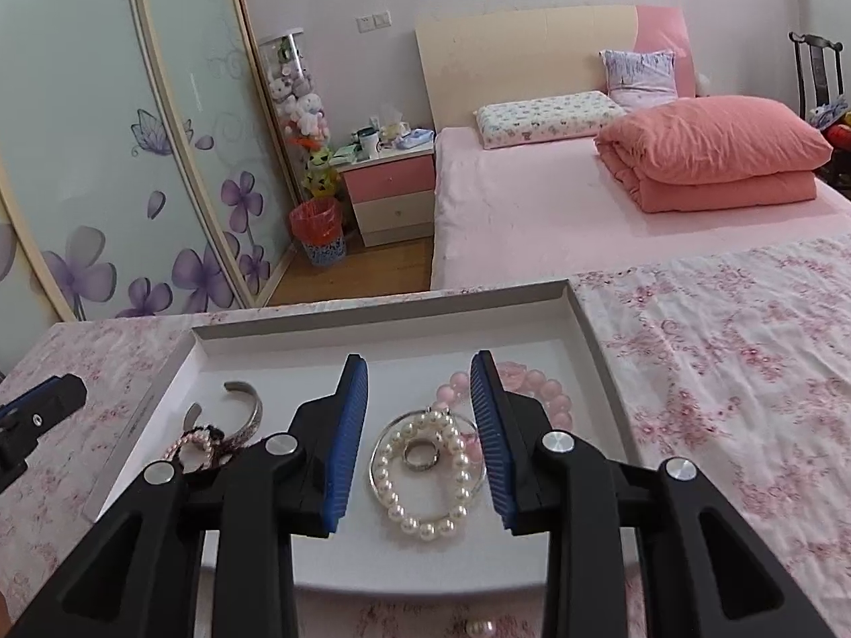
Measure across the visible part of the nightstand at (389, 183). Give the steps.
Real size ≈ 45.9 cm
Endpoints: (383, 150), (400, 240)
Size in the image = √((400 − 383)² + (240 − 150)²) = 92 px
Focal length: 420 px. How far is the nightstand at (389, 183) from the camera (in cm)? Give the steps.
Distance = focal length × real size ÷ size in the image = 420 × 45.9 ÷ 92 = 209.5 cm
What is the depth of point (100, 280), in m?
0.951
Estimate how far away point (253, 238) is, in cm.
184.6
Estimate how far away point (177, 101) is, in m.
1.340
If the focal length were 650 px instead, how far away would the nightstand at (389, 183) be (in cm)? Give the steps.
Distance = focal length × real size ÷ size in the image = 650 × 45.9 ÷ 92 = 324.3 cm
